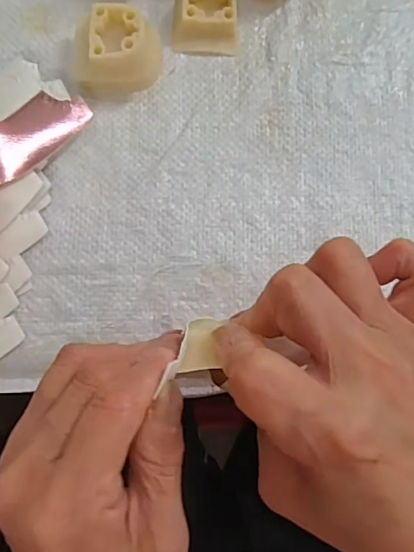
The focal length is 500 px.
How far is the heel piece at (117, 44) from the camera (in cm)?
27.5
